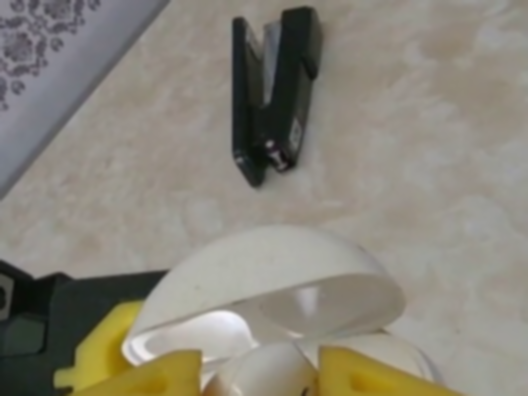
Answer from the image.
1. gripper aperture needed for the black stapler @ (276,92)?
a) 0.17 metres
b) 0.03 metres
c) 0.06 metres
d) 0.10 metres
c
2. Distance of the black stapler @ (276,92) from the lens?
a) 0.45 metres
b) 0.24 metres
a
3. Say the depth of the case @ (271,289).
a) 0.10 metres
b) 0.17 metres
a
